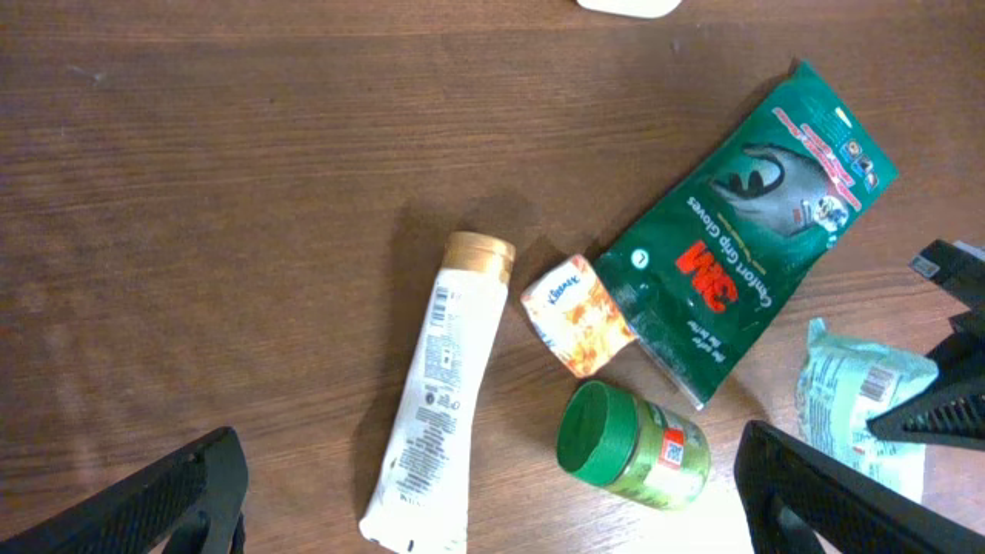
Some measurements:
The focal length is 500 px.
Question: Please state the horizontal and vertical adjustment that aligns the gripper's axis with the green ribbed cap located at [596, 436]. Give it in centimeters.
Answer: 6.6cm to the right and 15.8cm down.

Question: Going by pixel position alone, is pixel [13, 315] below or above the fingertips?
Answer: Above.

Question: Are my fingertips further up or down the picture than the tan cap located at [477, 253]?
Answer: Down.

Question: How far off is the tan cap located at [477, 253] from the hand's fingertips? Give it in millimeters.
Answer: 233mm.

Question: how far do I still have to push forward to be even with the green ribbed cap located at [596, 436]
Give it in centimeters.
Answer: 17.0cm.

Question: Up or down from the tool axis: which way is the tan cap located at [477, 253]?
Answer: Down.

